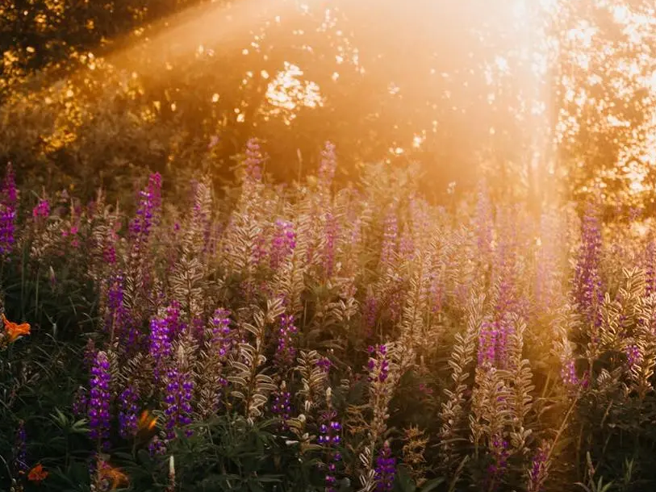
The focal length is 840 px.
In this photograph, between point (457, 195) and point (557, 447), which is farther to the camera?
point (457, 195)

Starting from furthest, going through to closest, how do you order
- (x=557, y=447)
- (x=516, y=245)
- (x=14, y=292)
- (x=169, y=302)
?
(x=516, y=245) > (x=14, y=292) > (x=169, y=302) > (x=557, y=447)

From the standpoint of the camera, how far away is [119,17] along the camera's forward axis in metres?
18.6

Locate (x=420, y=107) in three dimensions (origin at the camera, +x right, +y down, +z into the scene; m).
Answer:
(2.16, -3.22, 19.69)

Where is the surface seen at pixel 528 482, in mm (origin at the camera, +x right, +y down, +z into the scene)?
(783, 924, 3315)

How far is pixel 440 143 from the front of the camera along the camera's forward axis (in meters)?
19.7

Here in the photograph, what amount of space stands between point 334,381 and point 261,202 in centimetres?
194

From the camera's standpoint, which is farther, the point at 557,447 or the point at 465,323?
the point at 465,323

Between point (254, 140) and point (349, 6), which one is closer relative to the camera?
point (254, 140)

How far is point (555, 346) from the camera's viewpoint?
14.2 ft

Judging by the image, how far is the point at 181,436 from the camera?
305cm

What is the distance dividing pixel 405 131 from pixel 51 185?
9.32m

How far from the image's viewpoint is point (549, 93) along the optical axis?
69.4ft

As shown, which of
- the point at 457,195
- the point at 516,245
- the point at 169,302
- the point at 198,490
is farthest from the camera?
the point at 457,195

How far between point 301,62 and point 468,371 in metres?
15.9

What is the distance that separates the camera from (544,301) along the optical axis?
5.37m

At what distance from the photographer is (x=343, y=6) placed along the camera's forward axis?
19.7 metres

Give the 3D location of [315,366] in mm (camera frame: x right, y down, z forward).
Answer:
(-62, 578, 4041)

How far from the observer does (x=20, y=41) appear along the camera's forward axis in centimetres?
1883

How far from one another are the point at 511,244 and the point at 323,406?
3.05 metres

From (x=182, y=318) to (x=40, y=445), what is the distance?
0.92 meters

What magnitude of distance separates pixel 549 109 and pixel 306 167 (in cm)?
626

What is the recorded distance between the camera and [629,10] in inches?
853
